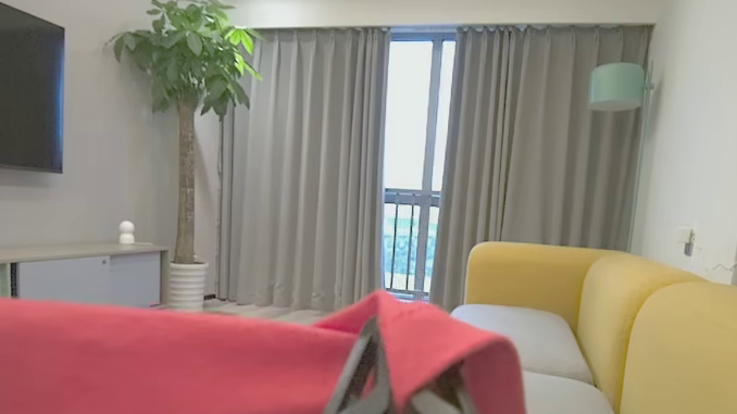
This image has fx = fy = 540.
Along the camera's viewing axis, the spot at pixel (394, 37) is 400 centimeters out.
The z-distance from the camera to the spot at pixel (503, 113) is 366 centimeters.
Of the spot at pixel (323, 298) and the spot at pixel (545, 266), the more remote from the camera is the spot at pixel (323, 298).
Straight-line distance, the spot at pixel (447, 137) to the spot at pixel (323, 298): 146 centimeters.
The camera is separated from the spot at pixel (447, 137) by 376 centimeters.
The distance separating the spot at pixel (545, 266) and the spot at pixel (690, 82) is roughly 103 centimeters.
The spot at pixel (503, 113) and the spot at pixel (394, 37) are 98 centimeters apart.
